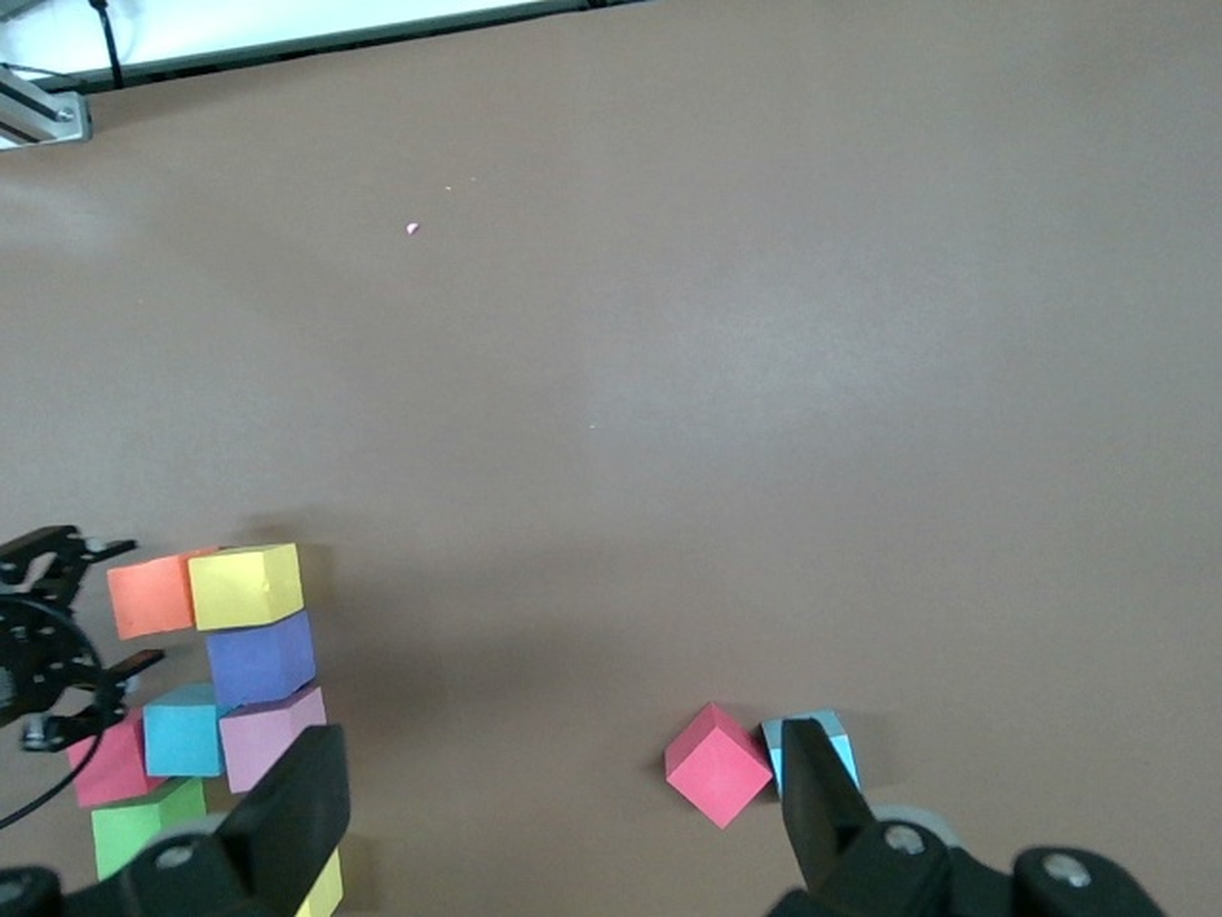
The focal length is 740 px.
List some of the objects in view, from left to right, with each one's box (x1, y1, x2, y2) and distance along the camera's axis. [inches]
1. pink cube: [67, 709, 164, 808], 23.4 in
2. green cube: [92, 779, 206, 879], 23.4 in
3. orange cube: [107, 546, 220, 640], 23.1 in
4. light blue cube: [143, 684, 231, 778], 23.4 in
5. yellow cube: [189, 544, 304, 630], 23.1 in
6. purple cube: [206, 611, 315, 709], 23.2 in
7. pink cube: [220, 686, 327, 793], 23.2 in
8. pink cube: [664, 703, 771, 829], 22.5 in

